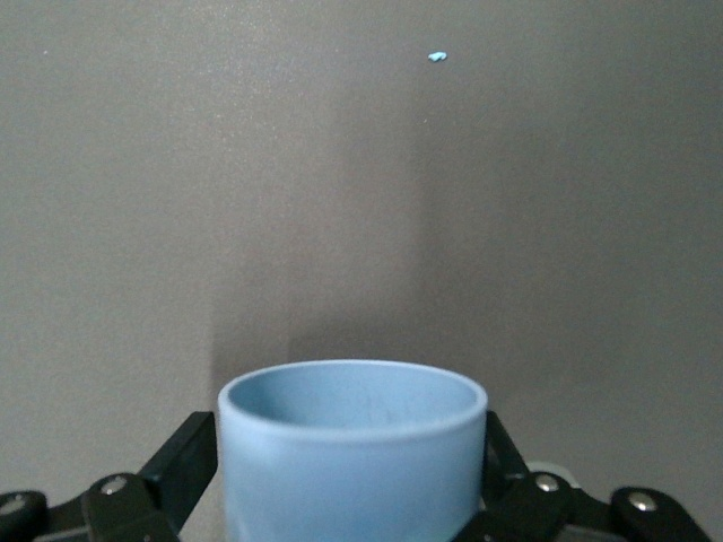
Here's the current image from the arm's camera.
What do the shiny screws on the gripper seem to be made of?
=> Silvery metal
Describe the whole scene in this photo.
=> A plain pale-blue cup stands upright at the bottom of the view, with black gripper fingers on either side of it. Behind it is a plain grey surface with soft shadows and a tiny light-blue speck near the top.
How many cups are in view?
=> There is one cup in view.
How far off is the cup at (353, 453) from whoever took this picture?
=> Roughly 10.5 centimetres from the viewpoint.
